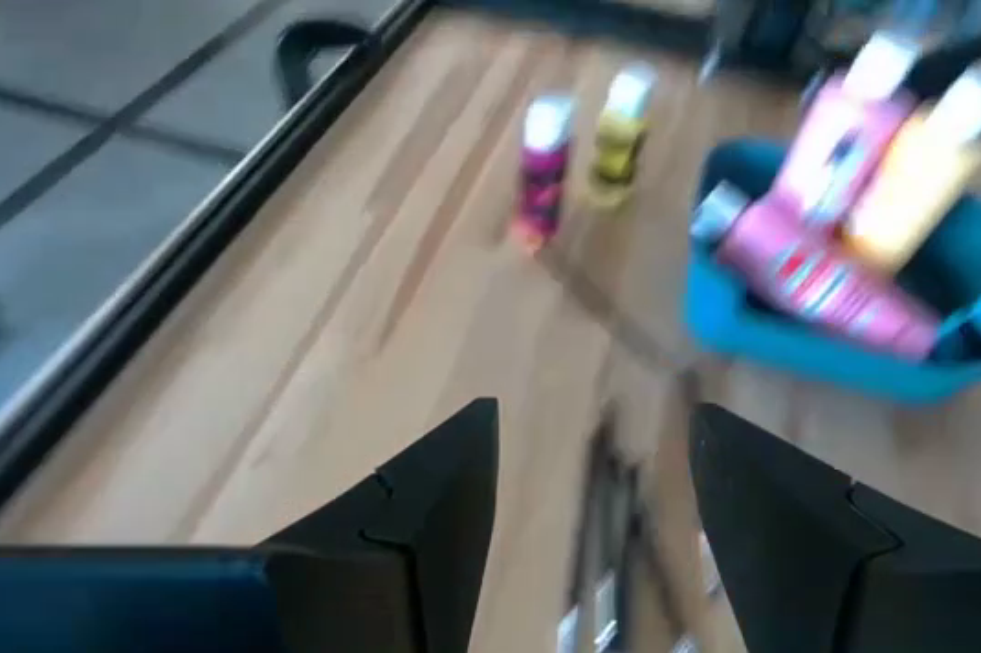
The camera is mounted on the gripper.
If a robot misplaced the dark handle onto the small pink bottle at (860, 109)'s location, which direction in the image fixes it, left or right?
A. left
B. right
A.

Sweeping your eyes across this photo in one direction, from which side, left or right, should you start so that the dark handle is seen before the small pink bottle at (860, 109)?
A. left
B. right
A.

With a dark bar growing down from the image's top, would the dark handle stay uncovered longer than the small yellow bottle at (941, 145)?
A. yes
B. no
B.

